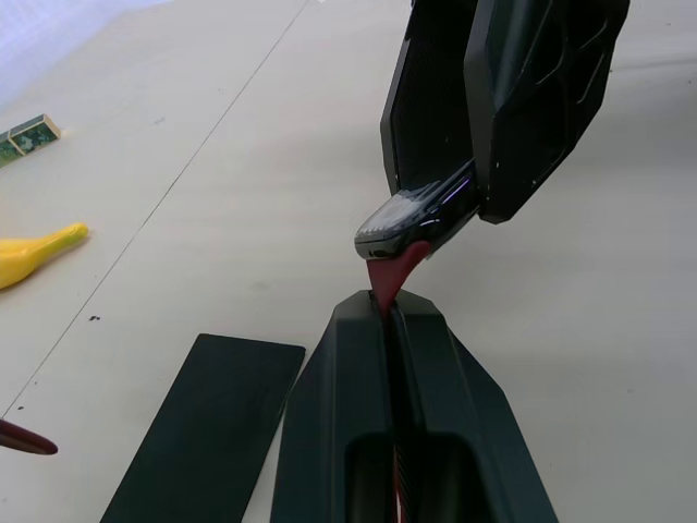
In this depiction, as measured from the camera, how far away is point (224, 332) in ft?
0.717

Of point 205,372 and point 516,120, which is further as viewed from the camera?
point 205,372

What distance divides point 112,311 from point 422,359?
243 millimetres

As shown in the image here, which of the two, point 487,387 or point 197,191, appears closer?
point 487,387

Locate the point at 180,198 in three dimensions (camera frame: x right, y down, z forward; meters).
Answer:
(-0.124, -0.046, 0.317)

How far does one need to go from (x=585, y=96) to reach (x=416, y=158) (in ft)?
0.143

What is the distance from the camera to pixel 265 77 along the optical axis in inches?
16.30

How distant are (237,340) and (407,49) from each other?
152 millimetres

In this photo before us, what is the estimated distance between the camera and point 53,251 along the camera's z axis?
29.1 centimetres

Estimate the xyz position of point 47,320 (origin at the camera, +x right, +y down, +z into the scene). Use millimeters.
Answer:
(-185, 37, 261)

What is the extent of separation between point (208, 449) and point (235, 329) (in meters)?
0.059

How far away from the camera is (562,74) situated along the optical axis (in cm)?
7.9

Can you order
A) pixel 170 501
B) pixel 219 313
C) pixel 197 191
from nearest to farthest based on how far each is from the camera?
pixel 170 501 < pixel 219 313 < pixel 197 191

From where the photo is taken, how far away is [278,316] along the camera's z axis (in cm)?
21.6

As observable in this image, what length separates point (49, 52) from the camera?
68.2cm

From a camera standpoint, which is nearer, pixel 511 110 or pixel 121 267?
pixel 511 110

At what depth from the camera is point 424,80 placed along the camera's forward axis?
0.387 ft

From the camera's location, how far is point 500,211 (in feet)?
0.275

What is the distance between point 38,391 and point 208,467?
12.3 cm

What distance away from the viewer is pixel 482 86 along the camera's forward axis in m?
0.077

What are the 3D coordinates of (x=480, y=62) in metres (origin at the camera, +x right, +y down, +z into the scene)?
(0.024, -0.036, 0.077)

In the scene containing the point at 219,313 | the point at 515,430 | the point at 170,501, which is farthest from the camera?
the point at 219,313

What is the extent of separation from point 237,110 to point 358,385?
371mm
